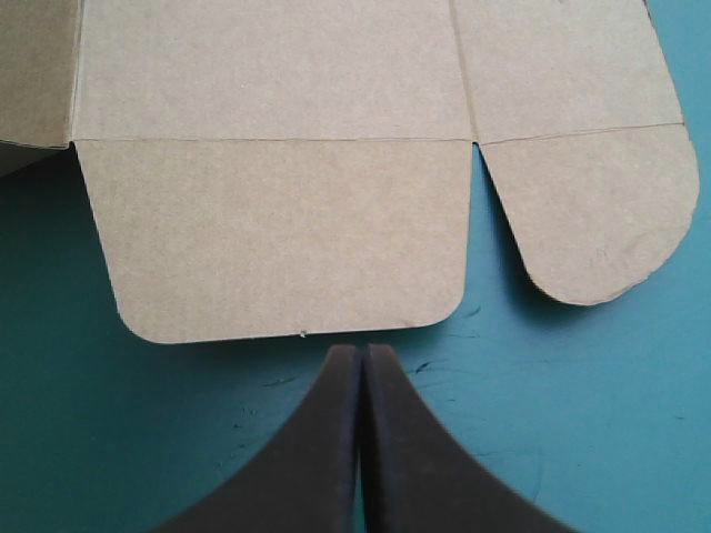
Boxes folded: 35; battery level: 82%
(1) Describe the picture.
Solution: An unfolded brown box with rounded flaps lies on a blue-green surface, with dark gripper fingers at the bottom edge.
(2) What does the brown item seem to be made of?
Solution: Cardboard
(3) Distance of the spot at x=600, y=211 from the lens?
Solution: 25.1 centimeters
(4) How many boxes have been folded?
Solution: 35 boxes
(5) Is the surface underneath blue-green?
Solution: Yes, it is.
